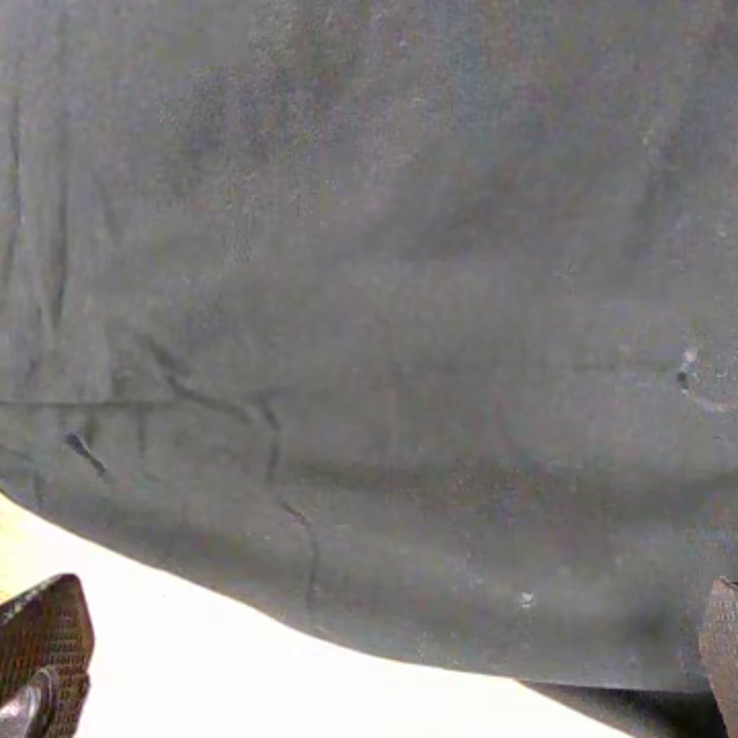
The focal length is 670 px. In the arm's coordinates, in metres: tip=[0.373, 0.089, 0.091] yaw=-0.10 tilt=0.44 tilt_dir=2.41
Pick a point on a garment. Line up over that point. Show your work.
Garment: at (493, 316)
Where the gripper would land: (541, 429)
Offset right in the picture ≈ -0.015 m
Offset up in the picture ≈ 0.032 m
Picture right, in the arm's axes = (cos(yaw), sin(yaw)) = (cos(-0.10), sin(-0.10)) = (0.995, -0.100)
Picture up, in the arm's axes = (-sin(yaw), cos(yaw)) = (0.100, 0.995)
Move = offset right · picture right + offset up · picture up = -0.015 · (0.995, -0.100) + 0.032 · (0.100, 0.995) = (-0.012, 0.033) m
New position = tip + move = (0.373, 0.089) + (-0.012, 0.033) = (0.361, 0.122) m
Length of the move = √((-0.012)² + 0.033²) = 0.035 m
Lined up to begin with (within 0.02 m)? 0.035 ≥ 0.02, so no
